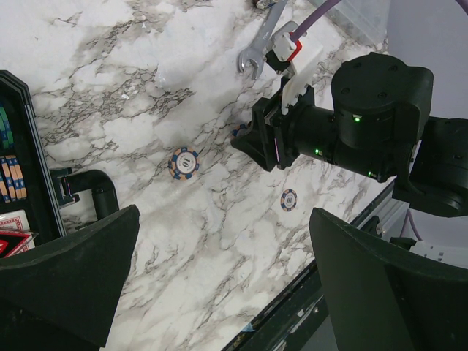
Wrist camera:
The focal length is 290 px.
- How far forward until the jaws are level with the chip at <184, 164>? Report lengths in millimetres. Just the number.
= 172
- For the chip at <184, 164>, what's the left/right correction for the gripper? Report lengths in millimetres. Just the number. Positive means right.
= -60
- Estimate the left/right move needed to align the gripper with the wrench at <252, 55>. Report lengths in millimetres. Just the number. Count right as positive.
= 31
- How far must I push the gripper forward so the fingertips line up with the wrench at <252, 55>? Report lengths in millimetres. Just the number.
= 332
